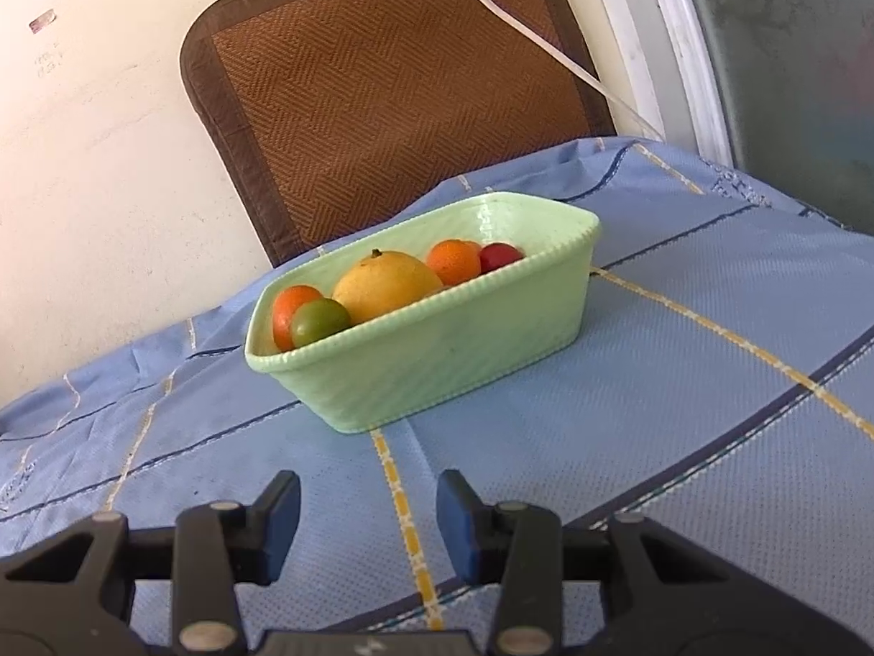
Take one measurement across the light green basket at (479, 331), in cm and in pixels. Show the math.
Real size ~ 14.4 cm
Edges: (269, 374), (594, 241)
Size in the image = sqrt((594 - 269)**2 + (374 - 241)**2) = 351 px
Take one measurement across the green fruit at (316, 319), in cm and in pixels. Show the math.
Real size ~ 2.7 cm
Edges: (289, 330), (345, 308)
Size in the image = sqrt((345 - 289)**2 + (330 - 308)**2) = 60 px
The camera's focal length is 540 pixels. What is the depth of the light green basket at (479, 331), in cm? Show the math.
Depth = focal length * real size / size in the image = 540 * 14.4 / 351 = 22.2 cm
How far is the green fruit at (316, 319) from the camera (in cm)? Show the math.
Depth = focal length * real size / size in the image = 540 * 2.7 / 60 = 24.3 cm
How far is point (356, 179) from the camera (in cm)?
47.9
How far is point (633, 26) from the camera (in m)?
0.421
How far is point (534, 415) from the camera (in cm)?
20.5
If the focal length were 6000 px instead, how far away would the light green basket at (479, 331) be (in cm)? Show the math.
Depth = focal length * real size / size in the image = 6000 * 14.4 / 351 = 246.2 cm
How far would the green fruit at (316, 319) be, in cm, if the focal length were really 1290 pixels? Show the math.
Depth = focal length * real size / size in the image = 1290 * 2.7 / 60 = 58.1 cm
